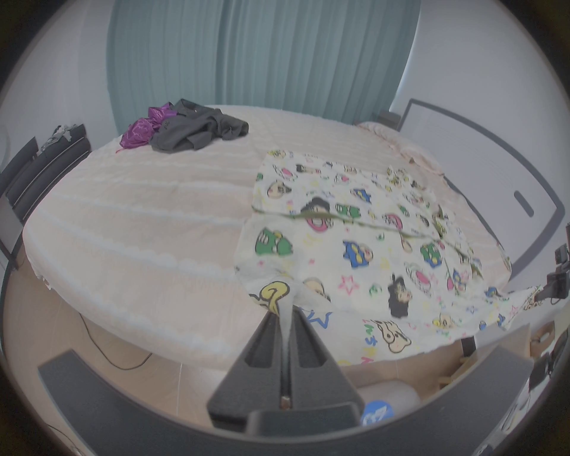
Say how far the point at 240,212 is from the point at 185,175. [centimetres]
16.6 cm
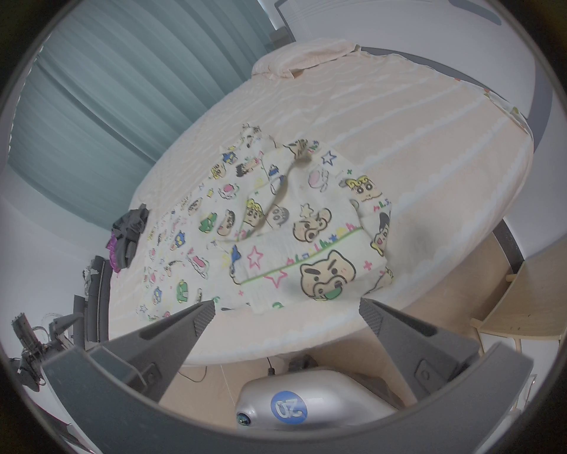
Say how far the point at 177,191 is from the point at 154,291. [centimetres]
33.7 cm
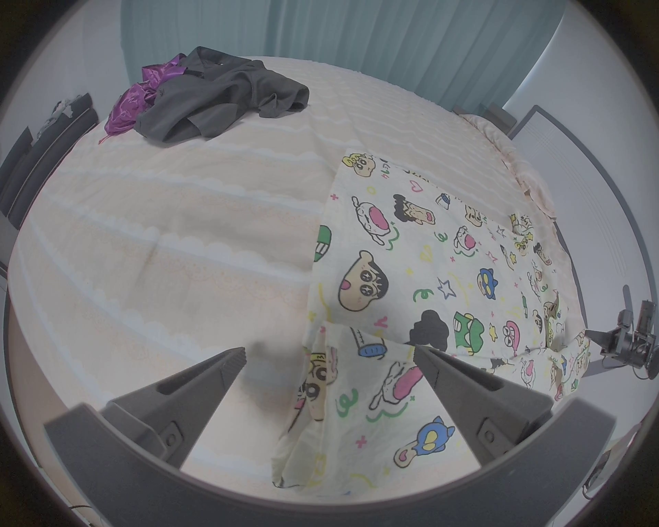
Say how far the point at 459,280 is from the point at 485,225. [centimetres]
15.1 cm
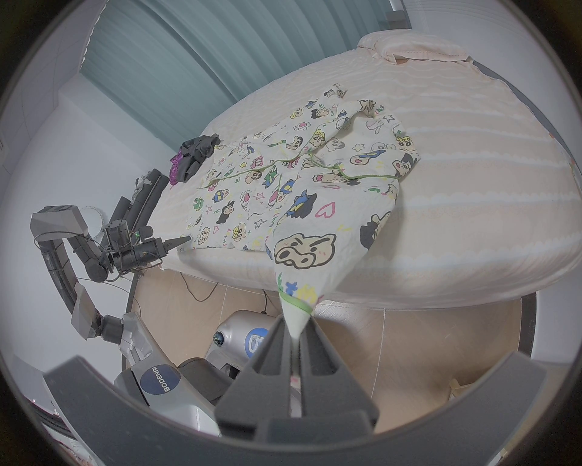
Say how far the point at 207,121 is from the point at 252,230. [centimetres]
218.3 cm
